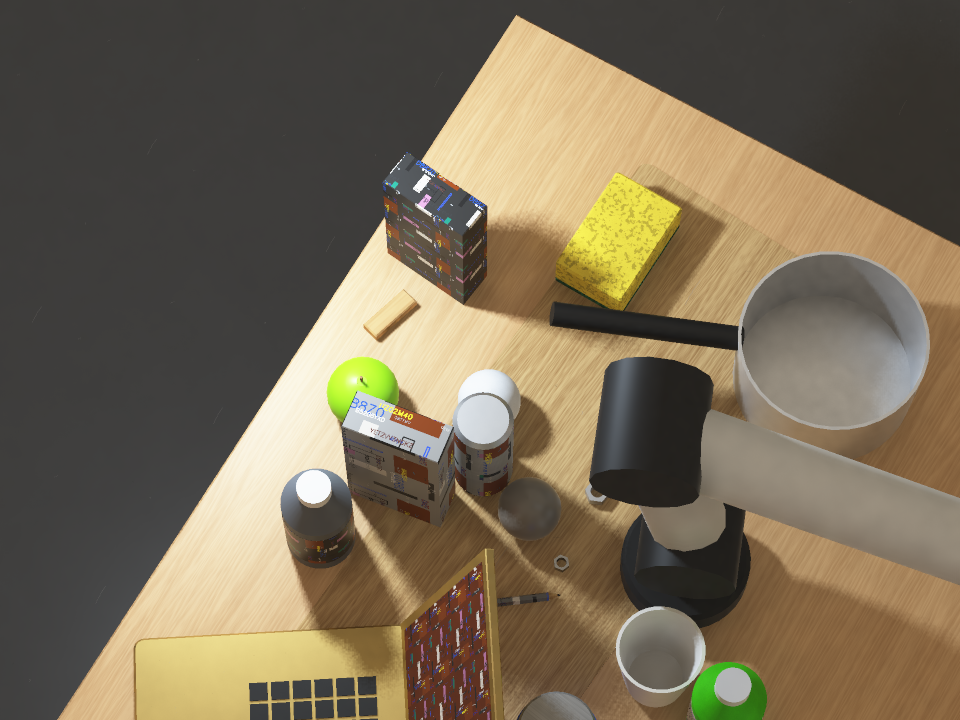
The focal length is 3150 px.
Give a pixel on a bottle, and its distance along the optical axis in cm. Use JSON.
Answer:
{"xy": [318, 518], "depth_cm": 270.8}

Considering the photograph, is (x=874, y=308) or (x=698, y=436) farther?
(x=874, y=308)

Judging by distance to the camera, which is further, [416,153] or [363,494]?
[416,153]

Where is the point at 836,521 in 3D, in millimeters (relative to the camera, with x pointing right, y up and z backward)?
(284, -129, -2509)

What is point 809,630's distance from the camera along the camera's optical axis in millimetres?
2786

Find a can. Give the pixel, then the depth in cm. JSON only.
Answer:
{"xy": [483, 443], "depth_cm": 270.6}

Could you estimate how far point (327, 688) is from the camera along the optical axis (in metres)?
2.752

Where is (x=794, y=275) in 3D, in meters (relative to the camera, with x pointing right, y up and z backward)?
(0.284, 0.076, -2.840)

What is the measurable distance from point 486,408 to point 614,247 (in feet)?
0.798

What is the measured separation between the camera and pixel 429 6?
3782mm

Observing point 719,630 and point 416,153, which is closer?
point 719,630

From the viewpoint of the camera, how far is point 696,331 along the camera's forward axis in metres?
2.778

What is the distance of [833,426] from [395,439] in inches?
17.08

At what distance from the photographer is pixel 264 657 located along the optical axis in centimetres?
276.3

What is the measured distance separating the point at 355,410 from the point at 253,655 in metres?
0.253

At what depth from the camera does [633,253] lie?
287.2cm

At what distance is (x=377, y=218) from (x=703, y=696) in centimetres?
116.5

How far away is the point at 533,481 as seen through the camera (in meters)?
2.782

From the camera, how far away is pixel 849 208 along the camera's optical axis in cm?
293.3
